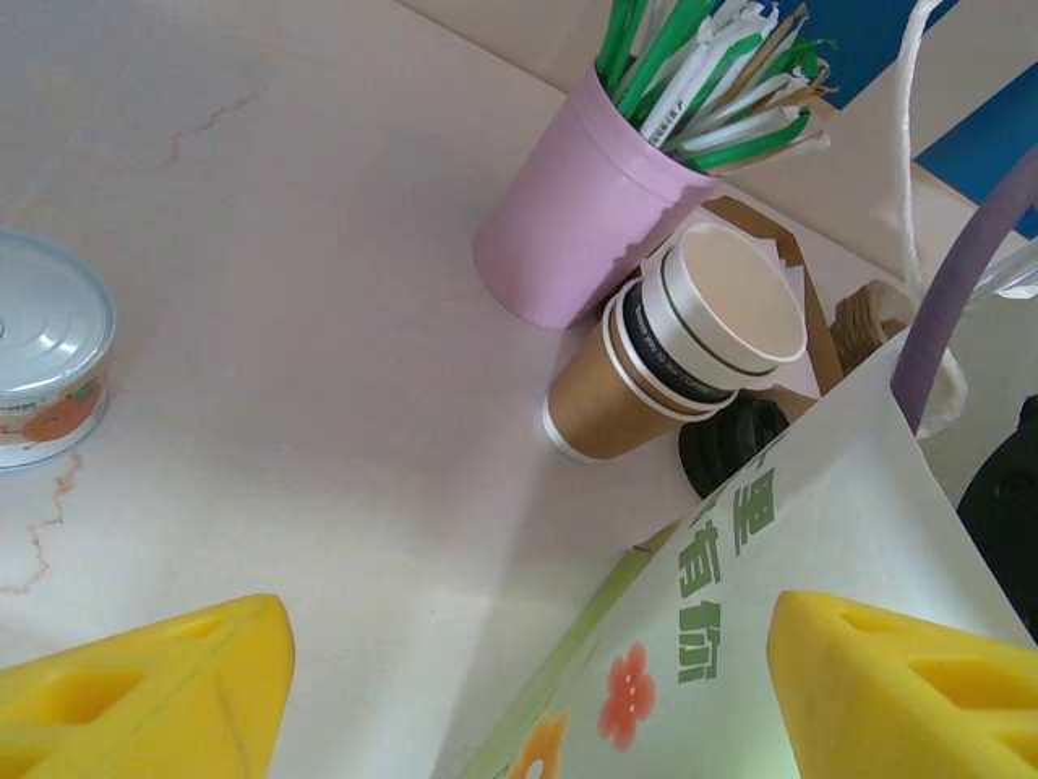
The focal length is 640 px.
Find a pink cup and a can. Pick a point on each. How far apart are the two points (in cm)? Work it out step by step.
Pink cup: at (596, 198), depth: about 37.6 cm
Can: at (55, 301), depth: about 24.3 cm
Gap in the image plane: about 23.7 cm
Depth gap = 37.6 - 24.3 = 13.3 cm
Straight-line distance = sqrt(gap in the image plane^2 + depth gap^2) = sqrt(23.7^2 + 13.3^2) = 27.2 cm
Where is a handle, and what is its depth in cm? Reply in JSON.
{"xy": [990, 226], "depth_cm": 13.5}
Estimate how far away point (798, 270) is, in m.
0.608
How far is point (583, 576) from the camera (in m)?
0.376
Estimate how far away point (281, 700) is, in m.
0.093
